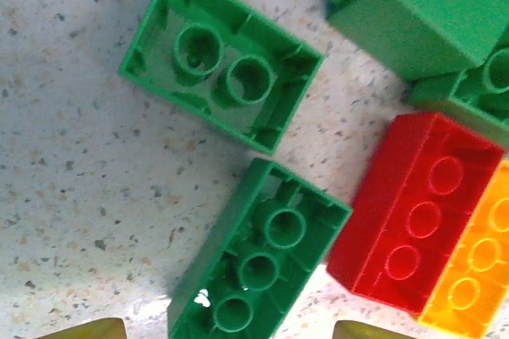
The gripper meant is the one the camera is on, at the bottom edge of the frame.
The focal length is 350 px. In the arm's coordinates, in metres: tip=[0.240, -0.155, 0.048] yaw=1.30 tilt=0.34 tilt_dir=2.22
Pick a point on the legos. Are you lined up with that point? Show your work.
Legos: pixel (259, 265)
Spot straight below the gripper: (214, 299)
Offset right in the image ≈ 0.017 m
Offset up in the image ≈ 0.010 m
Image right, in the arm's axes = (cos(yaw), sin(yaw)) = (cos(1.30), sin(1.30)) = (0.267, 0.964)
Image up, in the arm's axes = (-sin(yaw), cos(yaw)) = (-0.964, 0.267)
Move = offset right * image right + offset up * image up = 0.017 * (0.267, 0.964) + 0.010 * (-0.964, 0.267) = (-0.005, 0.019) m
New position = tip + move = (0.240, -0.155) + (-0.005, 0.019) = (0.235, -0.136) m
Distance to move = sqrt((-0.005)^2 + 0.019^2) = 0.01965 m
Lined up (within 0.02 m)? 0.01965 < 0.02, so yes
